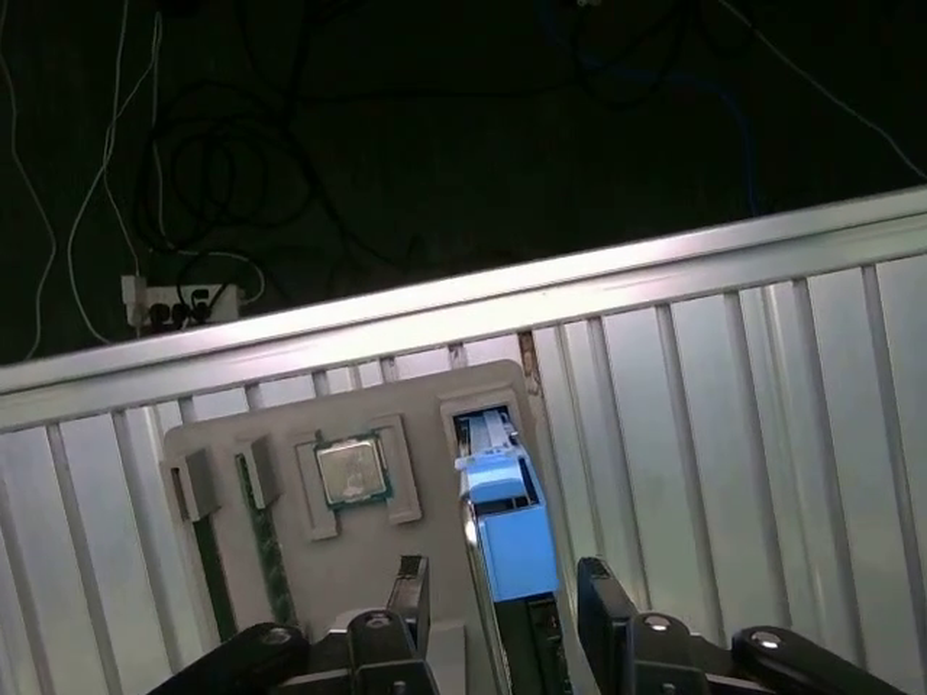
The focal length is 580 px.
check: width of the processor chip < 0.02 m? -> no
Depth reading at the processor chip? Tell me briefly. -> The camera is separated from the processor chip by 0.309 m.
